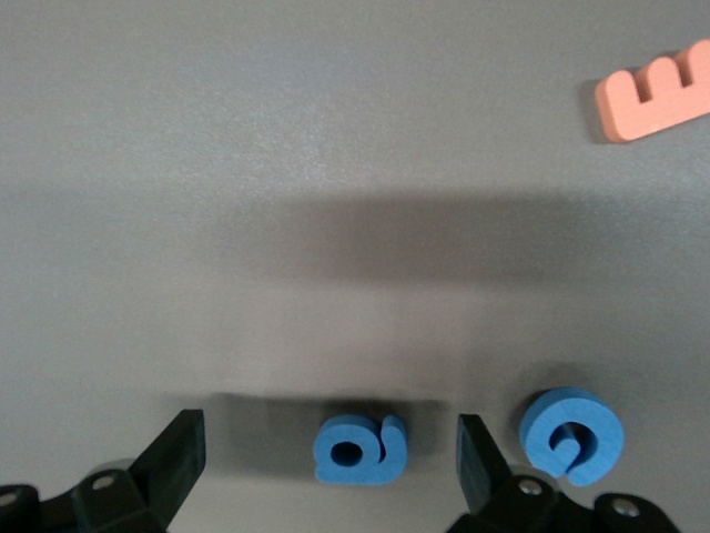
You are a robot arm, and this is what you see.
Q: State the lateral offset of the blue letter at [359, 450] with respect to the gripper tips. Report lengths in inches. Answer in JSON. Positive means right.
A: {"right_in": 0.4}
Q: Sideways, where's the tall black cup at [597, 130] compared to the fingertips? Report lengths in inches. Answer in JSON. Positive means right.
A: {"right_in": null}
